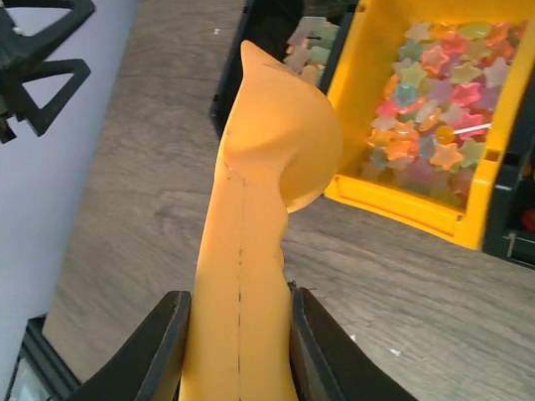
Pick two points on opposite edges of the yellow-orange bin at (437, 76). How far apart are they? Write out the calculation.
Physical span ≈ 12.0 cm
Edges: (344, 47), (519, 102)
Apparent span = √((519 - 344)² + (102 - 47)²) = 183 px
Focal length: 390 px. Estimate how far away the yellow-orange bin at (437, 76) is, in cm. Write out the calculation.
Distance from the camera = focal length · physical span / apparent span = 390 · 12.0 / 183 = 25.6 cm
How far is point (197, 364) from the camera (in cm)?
7.7
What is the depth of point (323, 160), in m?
0.137
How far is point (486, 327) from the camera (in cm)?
27.1
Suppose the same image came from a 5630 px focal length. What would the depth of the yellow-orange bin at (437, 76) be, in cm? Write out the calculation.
Distance from the camera = focal length · physical span / apparent span = 5630 · 12.0 / 183 = 369.2 cm
